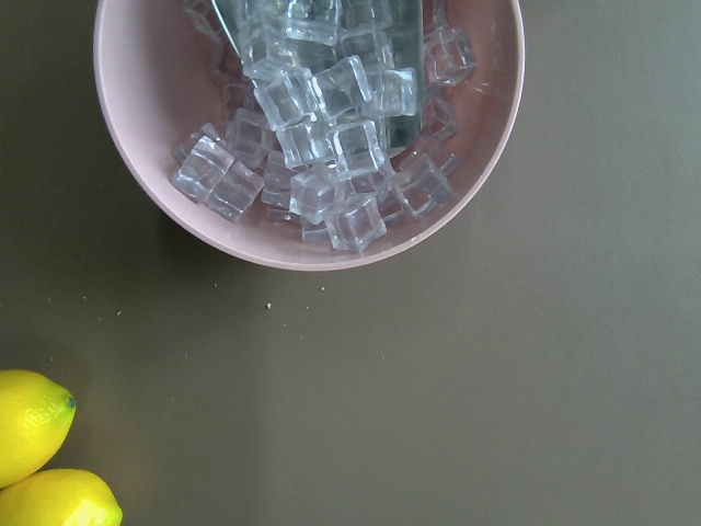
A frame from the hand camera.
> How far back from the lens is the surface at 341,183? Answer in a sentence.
The camera is 256 millimetres from the surface at 341,183.
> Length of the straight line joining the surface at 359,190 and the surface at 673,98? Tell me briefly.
roughly 240 millimetres
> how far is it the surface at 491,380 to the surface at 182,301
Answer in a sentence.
The distance is about 216 millimetres.
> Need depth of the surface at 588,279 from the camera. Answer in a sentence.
That's 346 millimetres.
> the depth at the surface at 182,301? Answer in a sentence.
It's 338 millimetres away.
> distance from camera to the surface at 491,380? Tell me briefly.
Looks like 348 millimetres.
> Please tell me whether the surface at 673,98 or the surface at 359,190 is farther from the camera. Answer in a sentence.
My answer is the surface at 673,98.
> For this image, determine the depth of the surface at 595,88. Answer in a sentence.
I'd estimate 338 millimetres.
